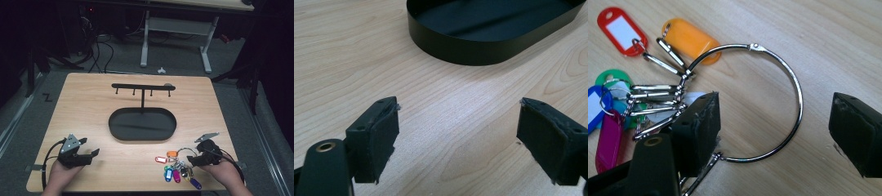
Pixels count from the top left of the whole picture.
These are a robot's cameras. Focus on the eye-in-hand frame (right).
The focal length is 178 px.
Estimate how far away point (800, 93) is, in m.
0.132
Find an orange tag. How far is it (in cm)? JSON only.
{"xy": [687, 38], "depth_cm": 13.3}
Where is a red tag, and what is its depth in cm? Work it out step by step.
Position in the image: (621, 31)
Opposite edges: (611, 41), (633, 21)
Size in the image = √((633 − 611)² + (41 − 21)²) = 30 px
Physical size ≈ 2.2 cm
Depth = focal length × physical size / size in the image = 178 × 2.2 / 30 = 13.1 cm
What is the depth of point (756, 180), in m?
0.125
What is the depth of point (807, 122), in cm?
13.2
